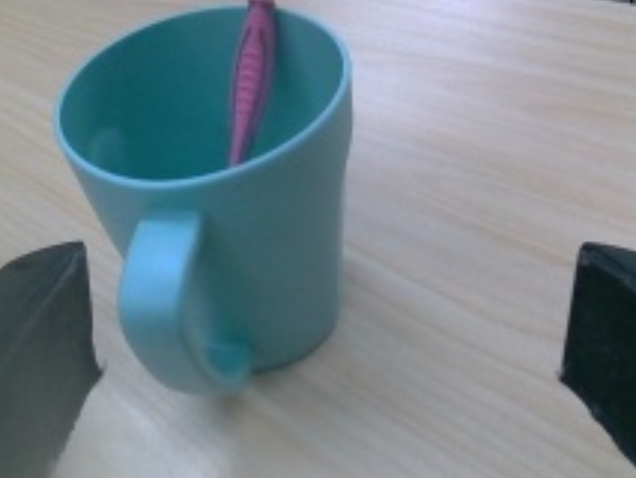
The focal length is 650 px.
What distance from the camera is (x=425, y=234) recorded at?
0.272m

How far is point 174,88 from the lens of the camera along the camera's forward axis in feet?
0.739

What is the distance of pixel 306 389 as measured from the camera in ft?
0.747

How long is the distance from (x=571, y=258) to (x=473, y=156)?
6.9 cm

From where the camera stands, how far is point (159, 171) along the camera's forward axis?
234mm

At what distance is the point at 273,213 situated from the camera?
0.564 ft

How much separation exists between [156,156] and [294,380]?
3.71 inches

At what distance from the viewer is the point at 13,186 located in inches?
12.71

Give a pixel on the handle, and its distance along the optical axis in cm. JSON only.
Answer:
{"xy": [171, 303], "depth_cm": 14.7}

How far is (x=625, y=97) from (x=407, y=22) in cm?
13.2

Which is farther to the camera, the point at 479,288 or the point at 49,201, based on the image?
the point at 49,201

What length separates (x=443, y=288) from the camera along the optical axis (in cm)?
25.2

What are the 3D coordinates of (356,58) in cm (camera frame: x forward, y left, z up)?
(36.9, -2.1, 10.2)

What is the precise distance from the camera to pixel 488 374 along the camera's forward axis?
8.87 inches

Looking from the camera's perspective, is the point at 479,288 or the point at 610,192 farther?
the point at 610,192

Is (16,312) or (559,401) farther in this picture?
(559,401)

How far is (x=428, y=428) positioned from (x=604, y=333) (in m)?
0.133

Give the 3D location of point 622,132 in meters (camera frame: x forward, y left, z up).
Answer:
(0.302, -0.137, 0.048)
